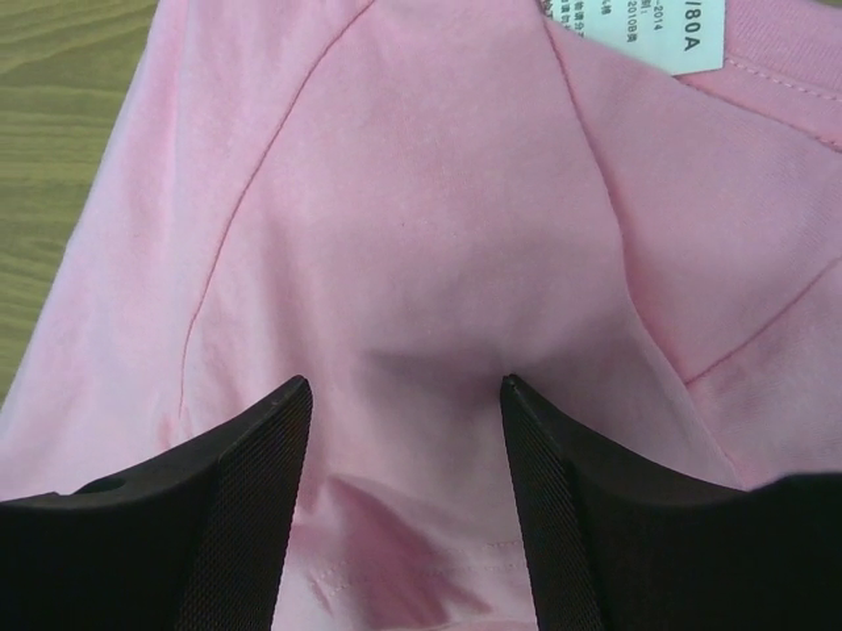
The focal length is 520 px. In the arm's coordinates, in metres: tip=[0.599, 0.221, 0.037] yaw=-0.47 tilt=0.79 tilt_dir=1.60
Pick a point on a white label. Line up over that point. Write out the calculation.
White label: pixel (651, 26)
Where the gripper would land: (413, 380)
Offset right in the picture: about 0.059 m
Offset up in the picture: about 0.091 m
Picture right, in the arm's axes = (cos(yaw), sin(yaw)) = (cos(-0.47), sin(-0.47)) = (0.892, -0.453)
Picture up, in the arm's axes = (-sin(yaw), cos(yaw)) = (0.453, 0.892)
Move = offset right * picture right + offset up * picture up = 0.059 * (0.892, -0.453) + 0.091 * (0.453, 0.892) = (0.094, 0.054) m
Goal = tip + move = (0.599, 0.221) + (0.094, 0.054) = (0.693, 0.275) m
Distance to move = sqrt(0.094^2 + 0.054^2) = 0.108 m
Lined up already (within 0.02 m)? 0.108 >= 0.02, so no
